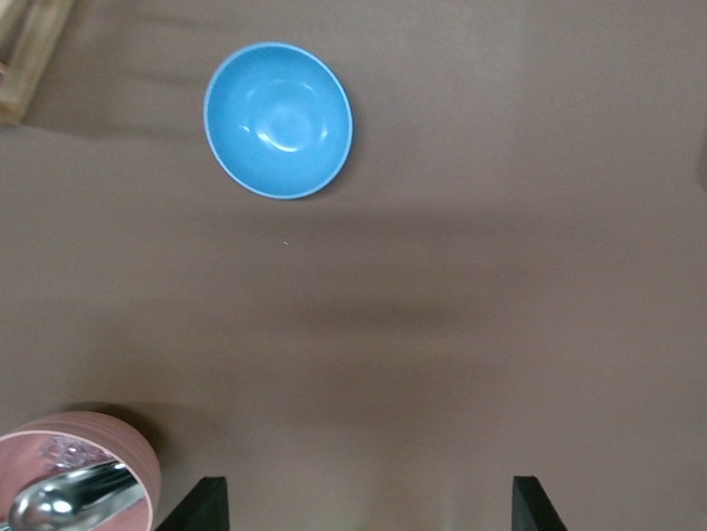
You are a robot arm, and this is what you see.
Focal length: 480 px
- Figure out the three-component gripper-frame offset to the blue bowl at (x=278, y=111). Give it in inches. Round it.
- left by 4 inches / up by 9 inches / forward by 13 inches
